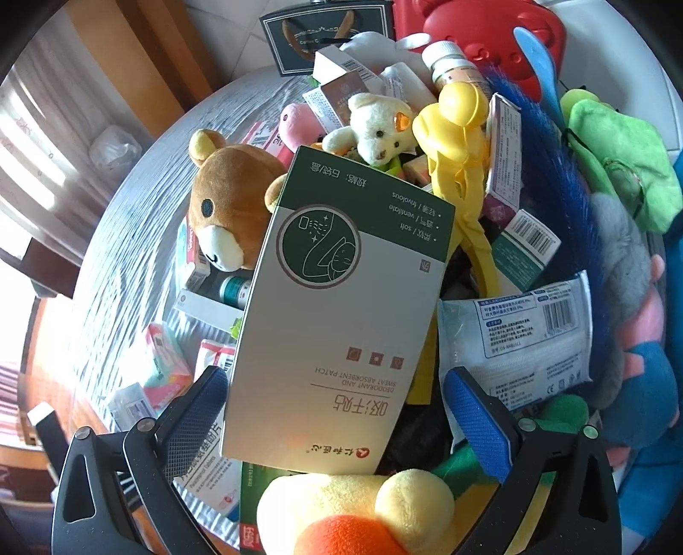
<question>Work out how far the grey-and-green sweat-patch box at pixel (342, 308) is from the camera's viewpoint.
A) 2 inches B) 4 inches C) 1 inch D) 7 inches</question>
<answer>B) 4 inches</answer>
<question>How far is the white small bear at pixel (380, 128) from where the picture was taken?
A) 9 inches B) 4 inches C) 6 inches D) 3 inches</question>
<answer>C) 6 inches</answer>
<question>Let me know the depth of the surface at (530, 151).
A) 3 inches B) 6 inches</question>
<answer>B) 6 inches</answer>
